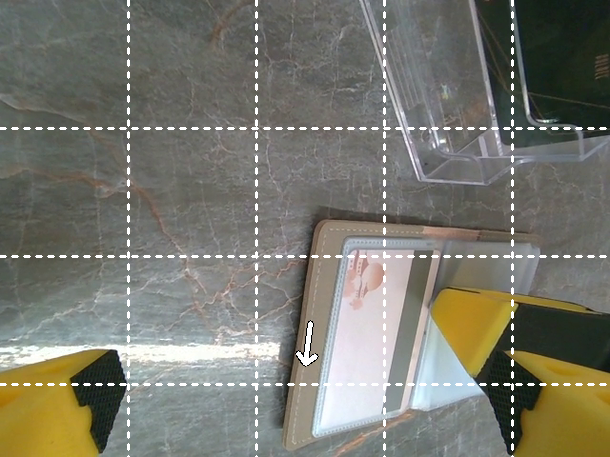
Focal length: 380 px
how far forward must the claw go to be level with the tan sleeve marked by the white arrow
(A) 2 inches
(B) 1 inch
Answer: (A)
